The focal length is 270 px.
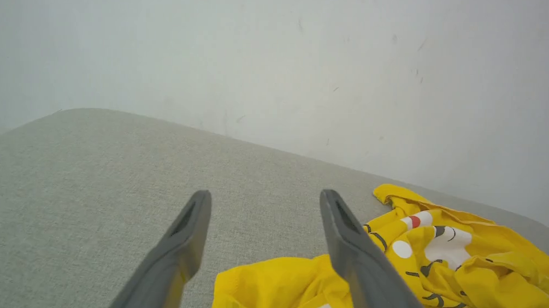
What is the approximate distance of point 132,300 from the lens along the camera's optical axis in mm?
61

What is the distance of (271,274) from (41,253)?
190 millimetres

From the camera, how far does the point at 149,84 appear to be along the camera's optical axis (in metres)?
0.64

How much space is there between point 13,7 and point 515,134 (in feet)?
3.97

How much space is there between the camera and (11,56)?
622 millimetres

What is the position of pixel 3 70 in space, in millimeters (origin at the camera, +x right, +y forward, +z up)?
(-664, 639, 206)

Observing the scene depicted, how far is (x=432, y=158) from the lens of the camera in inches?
27.24

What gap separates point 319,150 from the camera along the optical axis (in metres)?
0.69

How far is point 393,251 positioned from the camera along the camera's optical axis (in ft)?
0.85

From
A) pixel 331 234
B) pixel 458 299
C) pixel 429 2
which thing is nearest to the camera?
pixel 331 234

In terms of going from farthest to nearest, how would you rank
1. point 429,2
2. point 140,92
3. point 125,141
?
point 140,92 > point 429,2 > point 125,141

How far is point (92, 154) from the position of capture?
352 millimetres

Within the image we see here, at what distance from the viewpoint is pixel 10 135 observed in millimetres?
369

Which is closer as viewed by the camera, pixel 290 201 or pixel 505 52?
pixel 290 201

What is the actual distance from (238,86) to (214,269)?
474 mm

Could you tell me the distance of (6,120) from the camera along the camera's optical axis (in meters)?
0.70

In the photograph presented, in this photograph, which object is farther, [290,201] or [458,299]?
[290,201]

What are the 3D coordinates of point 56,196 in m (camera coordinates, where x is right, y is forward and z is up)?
(-0.222, 0.270, -0.043)

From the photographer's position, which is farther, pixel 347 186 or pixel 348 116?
pixel 348 116

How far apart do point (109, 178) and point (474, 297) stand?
388 mm

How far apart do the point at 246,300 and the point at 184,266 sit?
13.7 cm

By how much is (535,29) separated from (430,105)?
256mm

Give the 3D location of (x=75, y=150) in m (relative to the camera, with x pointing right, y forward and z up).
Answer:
(-0.262, 0.353, 0.005)
